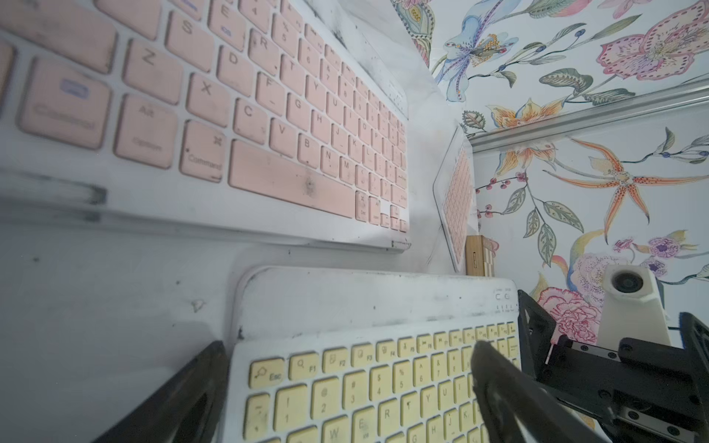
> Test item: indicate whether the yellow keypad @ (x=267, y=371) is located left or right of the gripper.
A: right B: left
B
